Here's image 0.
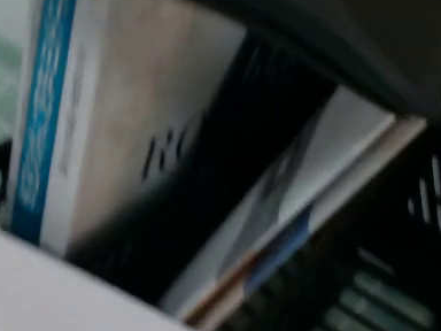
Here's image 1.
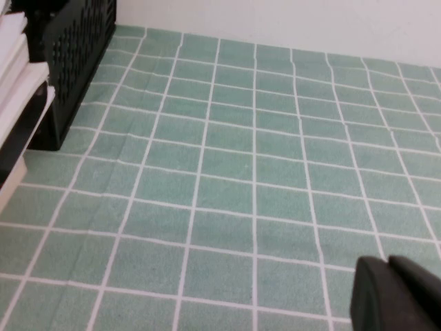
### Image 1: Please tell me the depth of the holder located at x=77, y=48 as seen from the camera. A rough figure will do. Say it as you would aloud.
thirty-seven centimetres

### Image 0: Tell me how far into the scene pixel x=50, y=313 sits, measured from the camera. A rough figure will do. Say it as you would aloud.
twenty-eight centimetres

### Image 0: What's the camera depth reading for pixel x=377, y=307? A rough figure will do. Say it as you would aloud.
forty-seven centimetres

